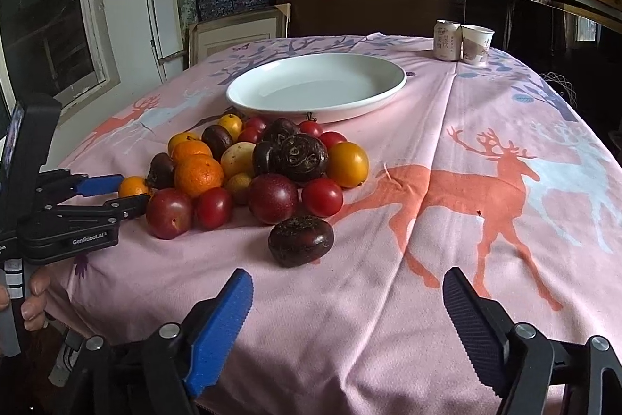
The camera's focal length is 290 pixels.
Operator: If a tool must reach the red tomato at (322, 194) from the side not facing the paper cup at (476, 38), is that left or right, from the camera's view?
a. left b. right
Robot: a
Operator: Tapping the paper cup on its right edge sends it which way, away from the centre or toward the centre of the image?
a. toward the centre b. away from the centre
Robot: a
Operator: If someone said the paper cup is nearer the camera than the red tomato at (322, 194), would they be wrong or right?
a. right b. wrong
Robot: b
